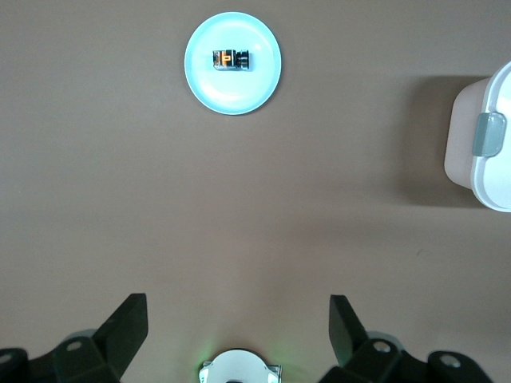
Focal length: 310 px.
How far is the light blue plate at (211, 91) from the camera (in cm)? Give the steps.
Actual span ≈ 18.6 cm
Opposite edges: (184, 63), (282, 63)
Span in the image = 282 - 184 = 98 px
Distance = focal length * actual span / span in the image = 310 * 18.6 / 98 = 58.8 cm
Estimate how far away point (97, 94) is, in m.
0.624
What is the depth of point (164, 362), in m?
0.747
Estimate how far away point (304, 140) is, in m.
0.627
